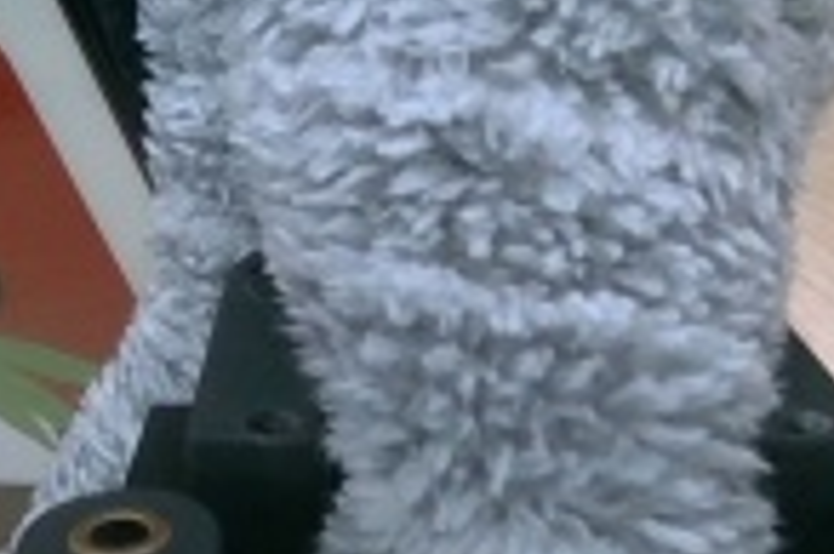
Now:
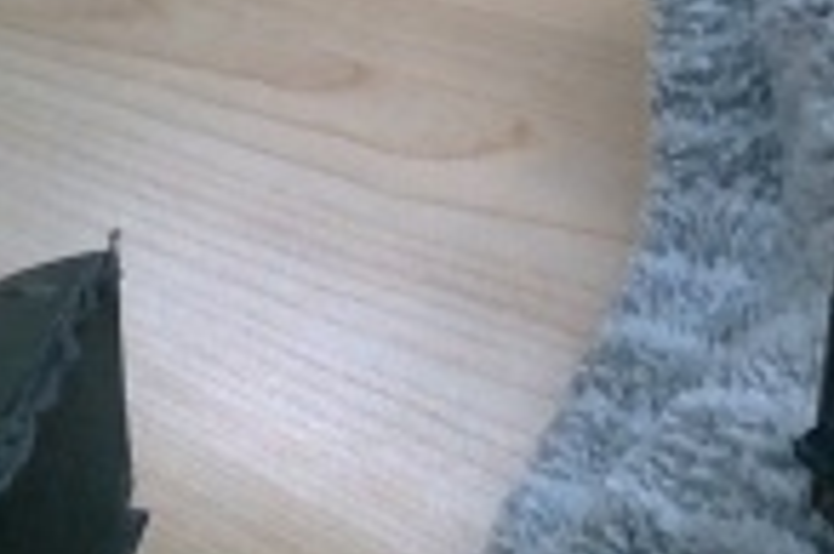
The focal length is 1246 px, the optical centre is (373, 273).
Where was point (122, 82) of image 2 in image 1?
hidden
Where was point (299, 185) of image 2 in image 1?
out of view
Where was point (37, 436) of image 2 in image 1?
on the gripper
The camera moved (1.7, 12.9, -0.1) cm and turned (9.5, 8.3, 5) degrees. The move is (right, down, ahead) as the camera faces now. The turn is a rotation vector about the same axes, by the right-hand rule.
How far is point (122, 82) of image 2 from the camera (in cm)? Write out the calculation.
Same point in image 1: hidden, so can't triangulate
Depth by eye ≈ 24.0 cm
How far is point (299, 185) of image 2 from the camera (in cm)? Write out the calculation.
Same point in image 1: out of view, so can't triangulate
Depth by eye ≈ 22.3 cm
